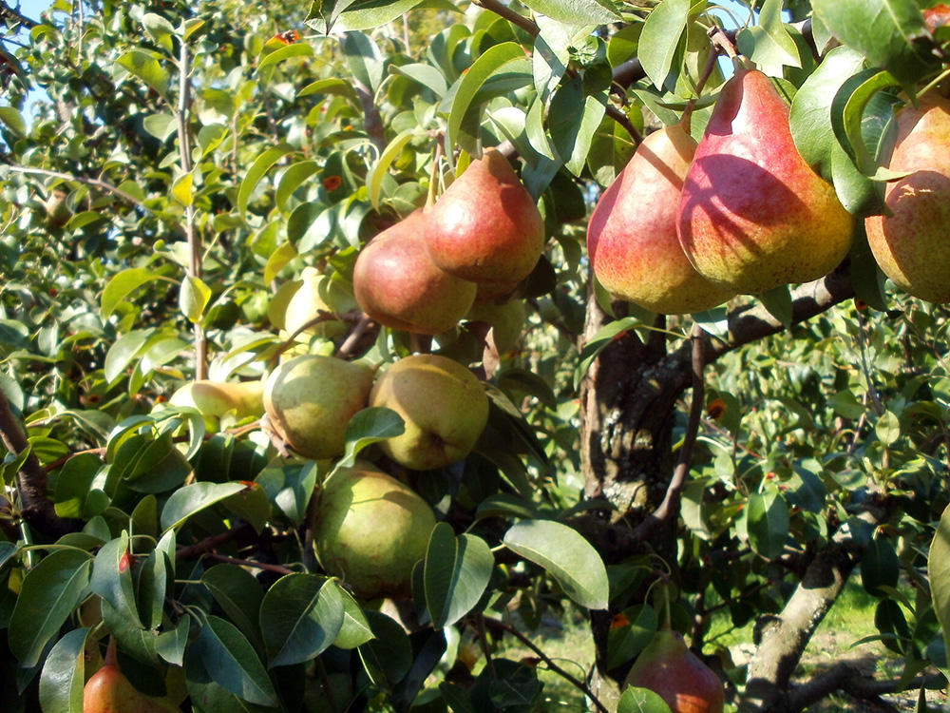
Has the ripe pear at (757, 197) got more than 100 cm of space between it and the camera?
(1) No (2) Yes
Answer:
1
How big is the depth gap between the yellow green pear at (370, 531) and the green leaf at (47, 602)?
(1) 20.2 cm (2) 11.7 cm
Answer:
2
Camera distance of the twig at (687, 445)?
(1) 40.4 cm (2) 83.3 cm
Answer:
2
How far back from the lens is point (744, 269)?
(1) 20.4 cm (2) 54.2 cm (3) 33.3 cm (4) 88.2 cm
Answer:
2
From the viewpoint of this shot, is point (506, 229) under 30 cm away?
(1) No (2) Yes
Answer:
1
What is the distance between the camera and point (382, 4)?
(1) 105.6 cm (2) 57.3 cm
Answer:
2
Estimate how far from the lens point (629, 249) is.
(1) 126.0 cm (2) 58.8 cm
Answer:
2
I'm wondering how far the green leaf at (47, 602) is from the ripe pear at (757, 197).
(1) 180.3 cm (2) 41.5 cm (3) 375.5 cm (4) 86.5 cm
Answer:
2
